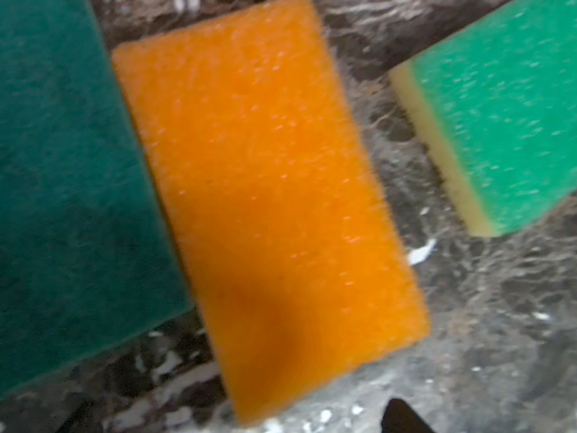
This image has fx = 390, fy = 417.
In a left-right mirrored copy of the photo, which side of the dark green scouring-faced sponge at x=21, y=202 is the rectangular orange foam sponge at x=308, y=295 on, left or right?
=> Left.
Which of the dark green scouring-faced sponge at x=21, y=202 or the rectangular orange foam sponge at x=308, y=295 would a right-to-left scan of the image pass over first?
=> The rectangular orange foam sponge.
